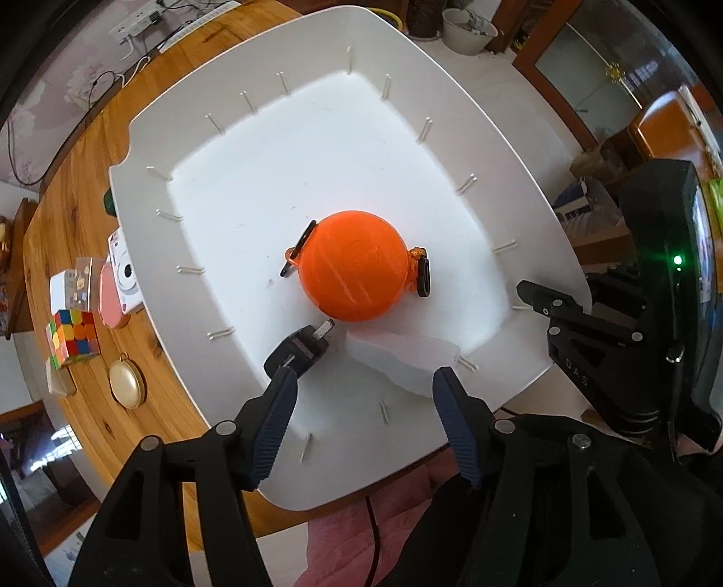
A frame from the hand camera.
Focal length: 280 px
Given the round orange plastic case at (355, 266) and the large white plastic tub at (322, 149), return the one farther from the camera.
The large white plastic tub.
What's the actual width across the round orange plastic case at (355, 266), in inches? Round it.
3 inches.
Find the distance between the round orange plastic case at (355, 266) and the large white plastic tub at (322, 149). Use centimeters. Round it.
12 centimeters.
